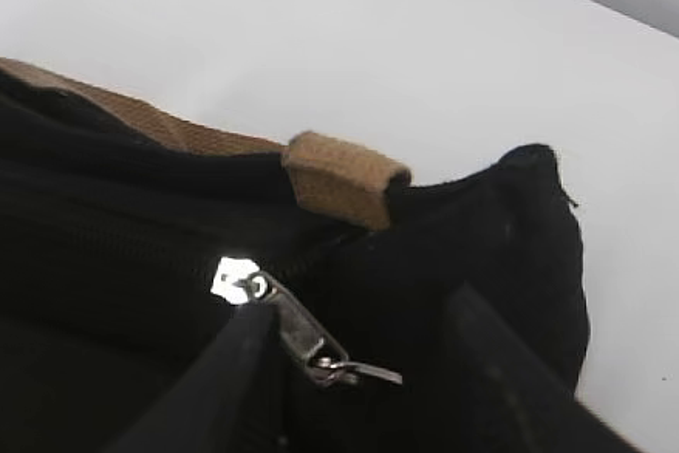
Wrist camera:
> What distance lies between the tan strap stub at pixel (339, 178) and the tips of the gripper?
Something like 39 mm.
